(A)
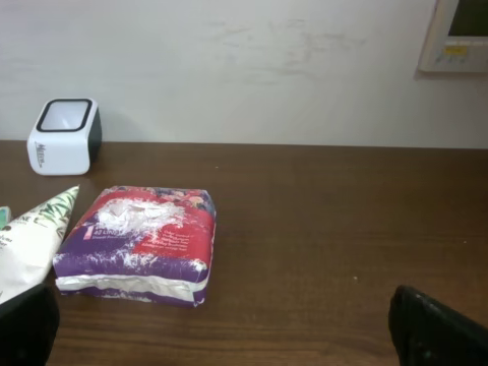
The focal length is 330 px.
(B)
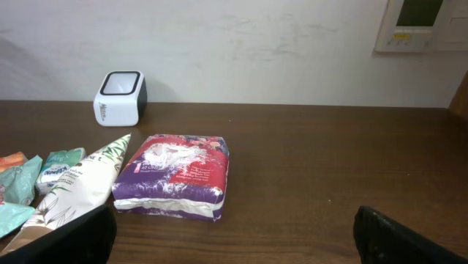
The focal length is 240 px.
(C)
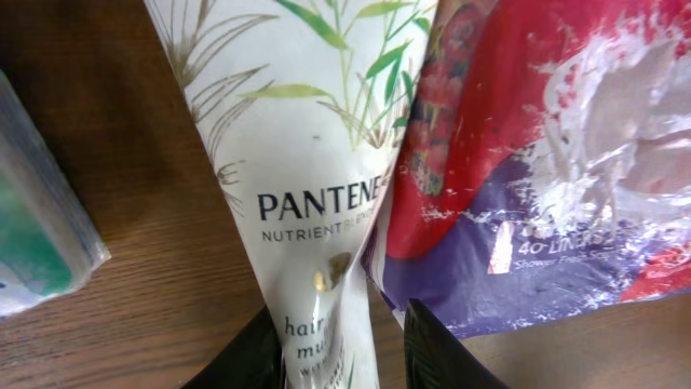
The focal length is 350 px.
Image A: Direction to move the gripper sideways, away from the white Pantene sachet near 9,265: right.
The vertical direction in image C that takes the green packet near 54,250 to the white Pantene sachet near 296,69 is up.
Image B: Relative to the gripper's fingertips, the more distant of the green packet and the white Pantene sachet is the green packet.
